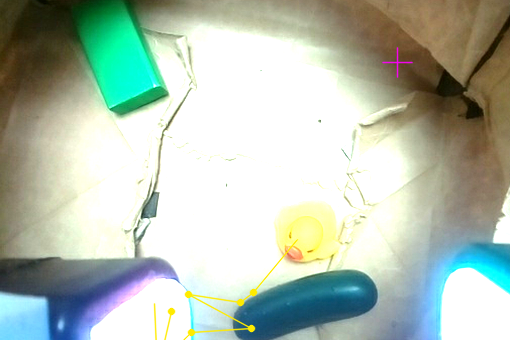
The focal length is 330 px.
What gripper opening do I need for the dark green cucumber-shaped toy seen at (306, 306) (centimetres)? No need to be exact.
About 2 cm
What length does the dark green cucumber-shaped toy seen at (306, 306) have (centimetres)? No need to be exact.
About 7 cm
